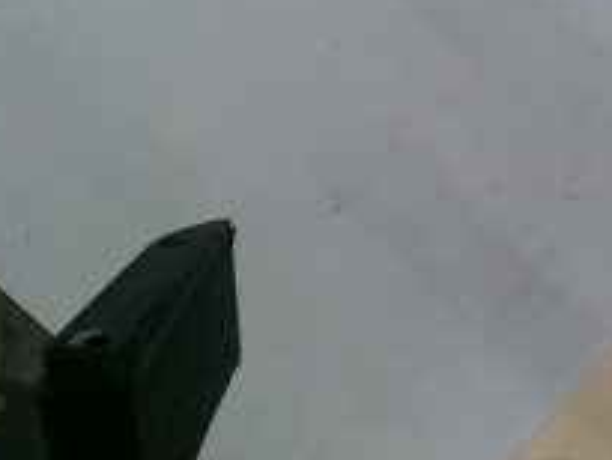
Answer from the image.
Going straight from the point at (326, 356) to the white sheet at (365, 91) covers 93 mm.
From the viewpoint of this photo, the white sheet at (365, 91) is 222 mm away.
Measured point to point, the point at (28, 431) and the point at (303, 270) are 164 mm apart.
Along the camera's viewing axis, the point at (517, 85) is 213 mm out.
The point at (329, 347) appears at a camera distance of 227 mm.
